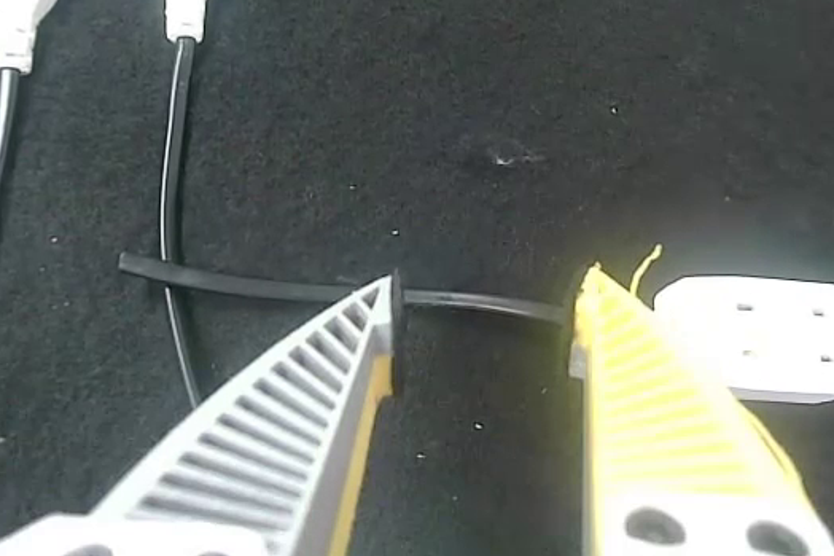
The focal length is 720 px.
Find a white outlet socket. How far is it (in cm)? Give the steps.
Position in the image: (766, 338)
Endpoints: (755, 400), (761, 277)
Apparent size = sqrt((761 - 755)^2 + (400 - 277)^2) = 123 px
True size ≈ 3.2 cm
Depth = focal length * true size / apparent size = 720 * 3.2 / 123 = 18.7 cm
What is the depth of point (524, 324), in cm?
19.3
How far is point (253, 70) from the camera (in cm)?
21.5
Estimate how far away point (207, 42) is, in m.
0.217
